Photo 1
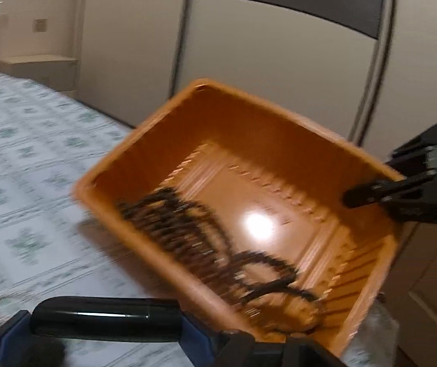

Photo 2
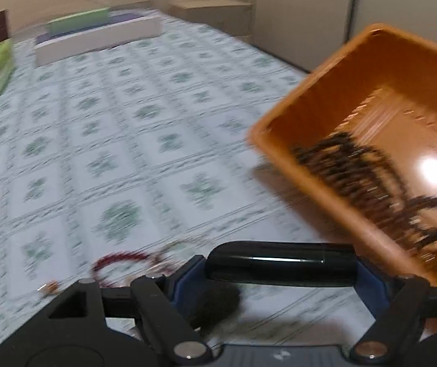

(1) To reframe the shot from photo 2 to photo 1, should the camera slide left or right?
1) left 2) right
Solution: 2
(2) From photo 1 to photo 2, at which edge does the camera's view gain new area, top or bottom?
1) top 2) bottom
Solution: 2
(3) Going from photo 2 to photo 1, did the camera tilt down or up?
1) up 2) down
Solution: 1
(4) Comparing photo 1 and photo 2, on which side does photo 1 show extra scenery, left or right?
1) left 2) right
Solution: 2
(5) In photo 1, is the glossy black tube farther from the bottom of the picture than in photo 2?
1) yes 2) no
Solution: 2
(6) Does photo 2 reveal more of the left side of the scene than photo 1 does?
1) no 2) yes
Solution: 2
